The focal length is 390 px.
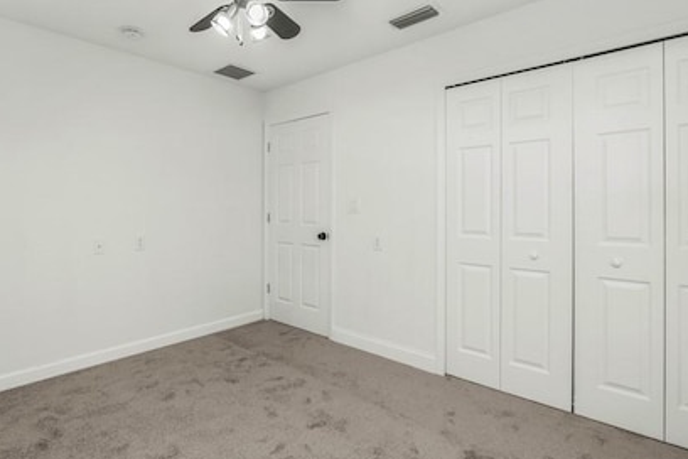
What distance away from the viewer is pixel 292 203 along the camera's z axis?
4120 mm

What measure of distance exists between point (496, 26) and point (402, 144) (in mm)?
1061

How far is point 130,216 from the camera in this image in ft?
10.6

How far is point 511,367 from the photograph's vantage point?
2.87 m

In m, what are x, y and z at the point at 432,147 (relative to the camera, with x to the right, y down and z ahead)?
(0.67, -0.66, 3.08)

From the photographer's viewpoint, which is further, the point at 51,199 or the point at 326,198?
the point at 326,198

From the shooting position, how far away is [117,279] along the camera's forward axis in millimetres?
3178

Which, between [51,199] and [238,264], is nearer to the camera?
[51,199]

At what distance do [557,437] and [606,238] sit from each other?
1.16 meters

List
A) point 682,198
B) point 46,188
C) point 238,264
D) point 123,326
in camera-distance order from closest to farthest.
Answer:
1. point 682,198
2. point 46,188
3. point 123,326
4. point 238,264

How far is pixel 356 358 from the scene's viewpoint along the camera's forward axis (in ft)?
11.2

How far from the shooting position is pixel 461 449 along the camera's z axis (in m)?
2.24

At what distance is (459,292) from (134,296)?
2.71 metres

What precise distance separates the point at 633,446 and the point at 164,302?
3430 millimetres

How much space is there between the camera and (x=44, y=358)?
2792 mm

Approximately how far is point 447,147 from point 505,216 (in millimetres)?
658

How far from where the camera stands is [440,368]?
315cm

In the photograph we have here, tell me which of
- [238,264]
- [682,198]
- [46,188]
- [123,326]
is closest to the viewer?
[682,198]

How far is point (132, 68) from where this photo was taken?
10.3 ft

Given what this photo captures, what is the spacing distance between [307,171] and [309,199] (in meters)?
0.30

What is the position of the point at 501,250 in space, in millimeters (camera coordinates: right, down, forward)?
(1072, 126, 2862)

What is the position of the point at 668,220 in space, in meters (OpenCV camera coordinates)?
(1.73, -0.07, 2.30)

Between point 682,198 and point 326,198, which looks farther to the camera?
point 326,198
